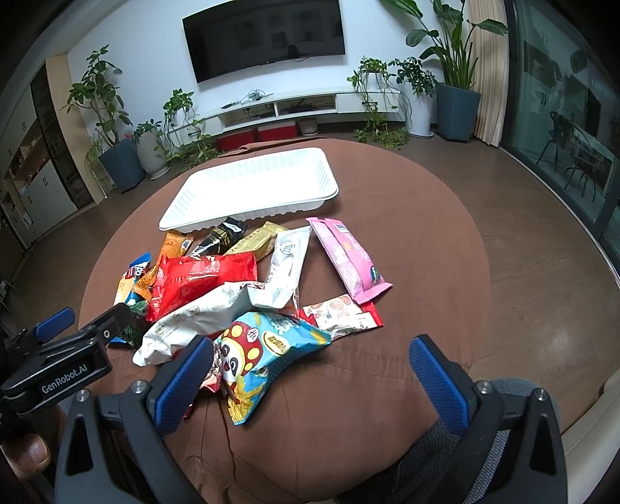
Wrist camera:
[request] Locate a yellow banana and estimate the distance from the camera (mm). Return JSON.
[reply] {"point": null, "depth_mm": null}
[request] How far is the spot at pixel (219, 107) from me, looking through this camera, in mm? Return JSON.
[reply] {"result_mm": 1706}
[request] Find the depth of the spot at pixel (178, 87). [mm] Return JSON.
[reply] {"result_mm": 1457}
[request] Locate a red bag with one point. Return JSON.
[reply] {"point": [202, 281]}
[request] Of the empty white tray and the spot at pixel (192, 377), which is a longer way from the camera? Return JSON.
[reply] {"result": "empty white tray"}
